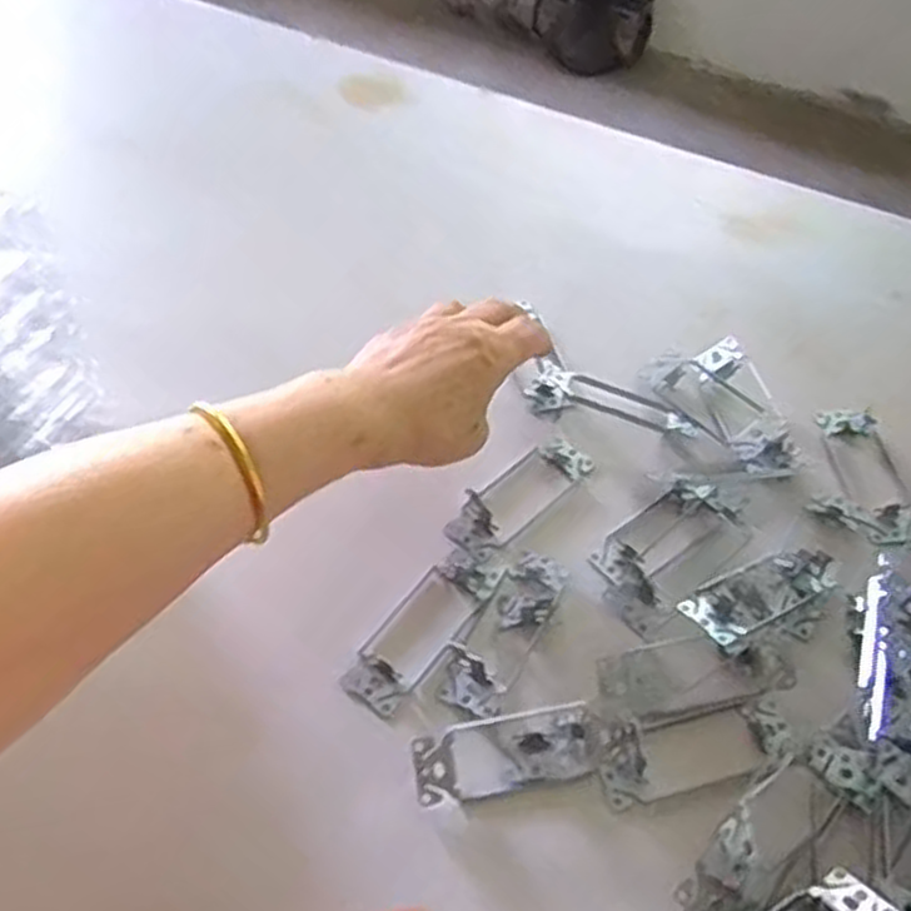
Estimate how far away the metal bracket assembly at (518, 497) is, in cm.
57.7
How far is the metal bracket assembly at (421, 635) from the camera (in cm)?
51.8
